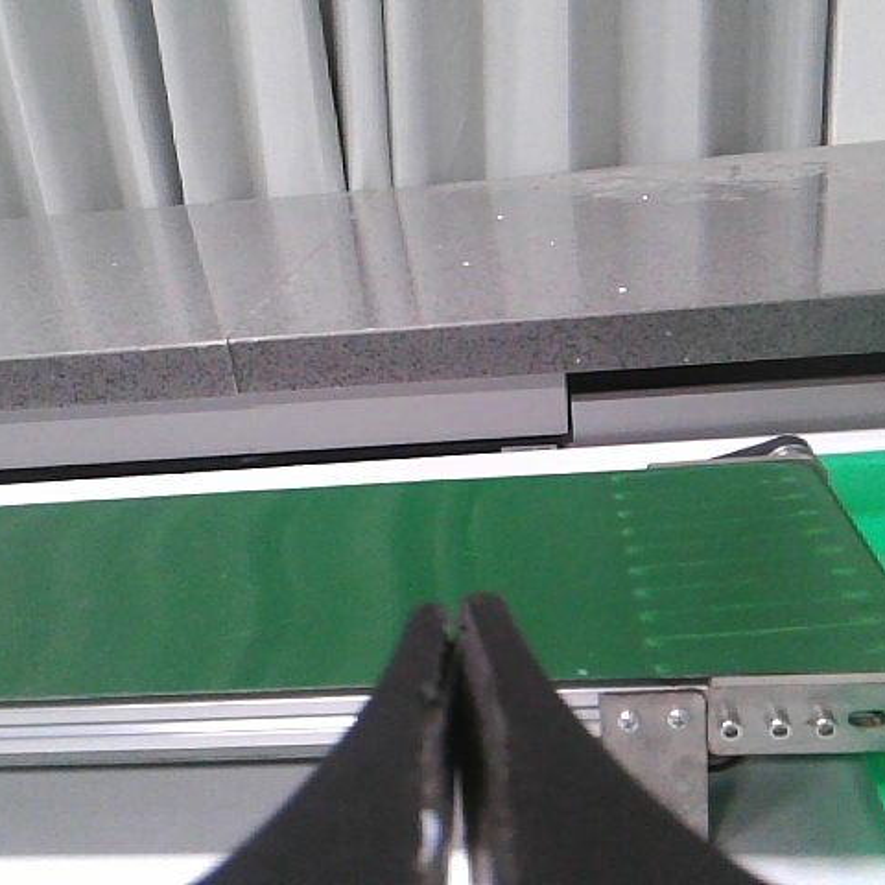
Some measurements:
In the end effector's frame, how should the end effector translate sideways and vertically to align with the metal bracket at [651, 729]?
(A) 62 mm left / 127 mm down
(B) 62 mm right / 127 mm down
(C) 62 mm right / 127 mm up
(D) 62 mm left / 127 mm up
(B)
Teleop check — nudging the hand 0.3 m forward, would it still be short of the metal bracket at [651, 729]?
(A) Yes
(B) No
(B)
